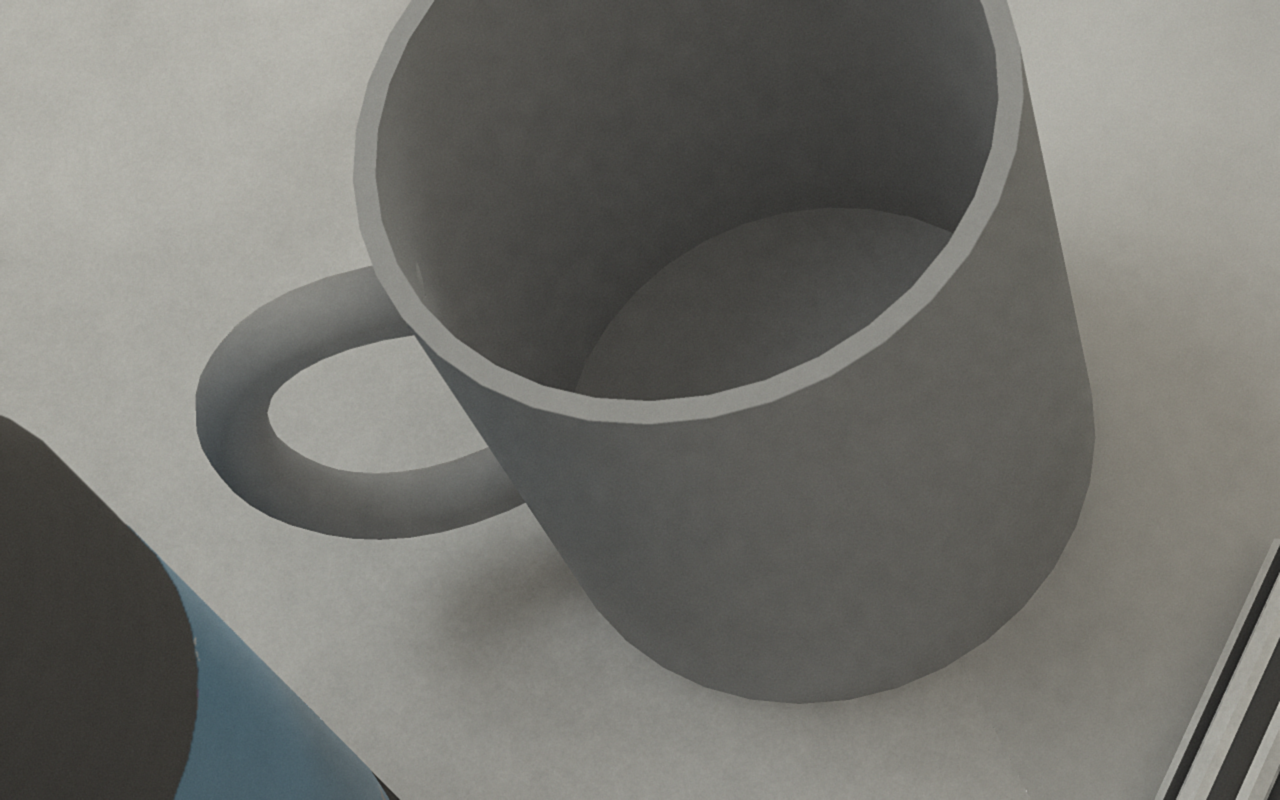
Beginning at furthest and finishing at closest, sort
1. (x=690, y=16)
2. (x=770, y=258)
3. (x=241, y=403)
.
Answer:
(x=770, y=258)
(x=690, y=16)
(x=241, y=403)

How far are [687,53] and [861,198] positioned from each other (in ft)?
0.161

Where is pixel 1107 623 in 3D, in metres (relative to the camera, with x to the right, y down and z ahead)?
(0.068, 0.033, 0.400)

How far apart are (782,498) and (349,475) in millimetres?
84

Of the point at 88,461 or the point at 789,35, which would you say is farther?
the point at 88,461

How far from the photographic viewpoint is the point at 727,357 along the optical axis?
0.430 metres

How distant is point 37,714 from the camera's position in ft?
0.884

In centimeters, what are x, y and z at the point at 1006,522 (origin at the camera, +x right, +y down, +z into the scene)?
(5.1, 1.7, 37.9)

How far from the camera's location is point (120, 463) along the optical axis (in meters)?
0.453

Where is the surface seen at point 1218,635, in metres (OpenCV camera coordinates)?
(0.083, 0.034, 0.395)

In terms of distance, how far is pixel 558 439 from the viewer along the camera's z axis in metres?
0.334

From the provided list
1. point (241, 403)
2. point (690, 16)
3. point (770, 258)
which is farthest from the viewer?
point (770, 258)

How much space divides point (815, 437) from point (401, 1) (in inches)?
7.09

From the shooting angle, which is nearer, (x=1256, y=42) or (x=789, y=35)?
(x=789, y=35)

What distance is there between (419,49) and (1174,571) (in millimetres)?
135

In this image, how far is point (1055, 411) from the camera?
37.7cm

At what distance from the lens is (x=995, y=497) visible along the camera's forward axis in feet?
1.217

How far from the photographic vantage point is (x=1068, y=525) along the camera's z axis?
1.324ft

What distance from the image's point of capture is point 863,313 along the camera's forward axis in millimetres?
427

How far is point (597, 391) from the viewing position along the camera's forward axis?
1.419 feet

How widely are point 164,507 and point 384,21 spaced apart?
9.6 centimetres

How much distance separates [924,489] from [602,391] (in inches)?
3.53
